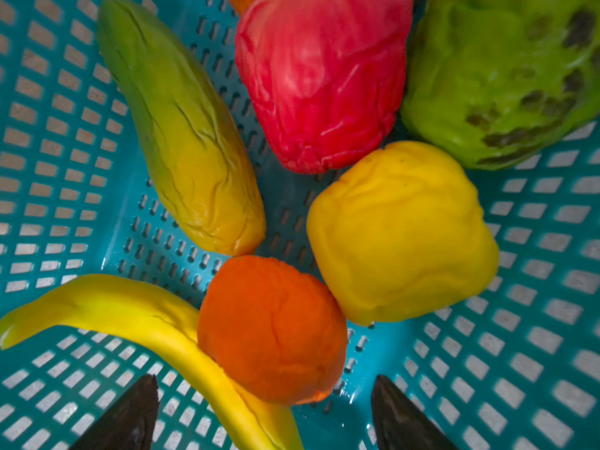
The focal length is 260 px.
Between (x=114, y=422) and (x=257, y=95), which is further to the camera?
(x=257, y=95)

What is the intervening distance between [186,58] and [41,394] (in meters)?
0.170

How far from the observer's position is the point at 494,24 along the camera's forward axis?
86 millimetres

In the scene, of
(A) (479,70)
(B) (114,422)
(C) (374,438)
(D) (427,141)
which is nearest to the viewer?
(B) (114,422)

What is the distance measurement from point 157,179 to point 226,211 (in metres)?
0.035

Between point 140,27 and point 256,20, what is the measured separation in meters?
0.060

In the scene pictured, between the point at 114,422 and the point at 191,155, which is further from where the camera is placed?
the point at 191,155

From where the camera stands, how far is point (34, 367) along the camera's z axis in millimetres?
117

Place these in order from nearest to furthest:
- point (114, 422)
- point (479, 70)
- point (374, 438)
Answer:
point (114, 422)
point (479, 70)
point (374, 438)

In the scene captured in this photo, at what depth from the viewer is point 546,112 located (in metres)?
0.090

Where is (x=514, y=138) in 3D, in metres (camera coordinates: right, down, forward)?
(0.068, -0.026, 0.096)

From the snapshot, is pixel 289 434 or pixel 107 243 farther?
pixel 107 243

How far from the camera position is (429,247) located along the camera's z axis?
0.303ft

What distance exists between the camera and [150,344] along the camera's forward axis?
0.136m

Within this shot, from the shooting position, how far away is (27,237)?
0.118 metres

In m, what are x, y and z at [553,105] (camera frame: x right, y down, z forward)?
(0.074, -0.033, 0.089)

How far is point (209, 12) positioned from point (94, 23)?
63mm

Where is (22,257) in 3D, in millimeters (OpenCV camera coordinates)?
(-150, 16, 119)

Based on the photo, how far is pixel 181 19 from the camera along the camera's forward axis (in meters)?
0.151

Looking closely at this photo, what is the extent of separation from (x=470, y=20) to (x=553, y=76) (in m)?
0.028

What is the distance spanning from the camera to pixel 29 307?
9.4 cm

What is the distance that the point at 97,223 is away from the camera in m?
0.150

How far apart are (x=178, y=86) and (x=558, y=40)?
0.124 m
